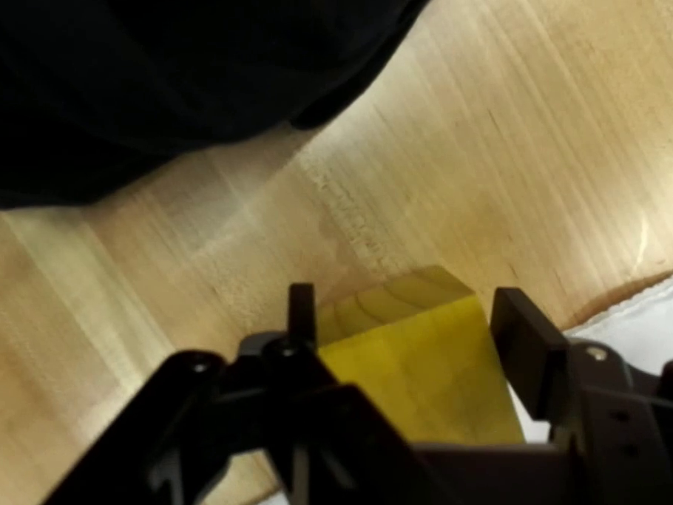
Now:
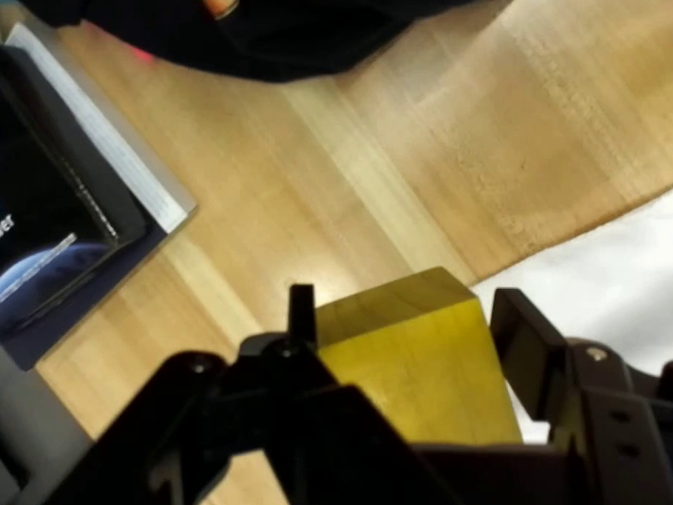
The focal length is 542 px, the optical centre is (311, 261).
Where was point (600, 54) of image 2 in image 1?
[411, 212]
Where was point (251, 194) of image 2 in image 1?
out of view
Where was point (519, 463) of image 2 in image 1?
on the gripper
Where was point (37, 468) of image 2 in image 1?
out of view
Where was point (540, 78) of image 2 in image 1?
[346, 234]
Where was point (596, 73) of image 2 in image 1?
[407, 234]
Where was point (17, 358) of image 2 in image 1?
out of view
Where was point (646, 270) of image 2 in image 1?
hidden
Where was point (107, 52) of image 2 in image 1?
out of view
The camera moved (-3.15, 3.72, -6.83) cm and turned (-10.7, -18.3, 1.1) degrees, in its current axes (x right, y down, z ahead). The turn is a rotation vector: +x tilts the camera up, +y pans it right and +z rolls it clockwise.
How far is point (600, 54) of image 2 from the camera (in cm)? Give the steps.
Match in image 1: (411, 212)
Lens distortion: small
With the camera's turn undone = (411, 212) rotated by (10.7, 18.3, -1.1) degrees = (615, 89)
Shift in y = 89 - 54 = 35 px
Pixels from centre = 89 - 261 = -172 px
Depth = (focal length * move down - pixels from centre * move ahead) / shift = (542 * 3.72 - (-172) * (-6.83)) / 35 = (2016.24 - 1174.76) / 35 = 841.48 / 35 = 24.0 cm
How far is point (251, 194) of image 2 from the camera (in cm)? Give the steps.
Match in image 1: out of view, so can't triangulate
Depth ≈ 32.0 cm
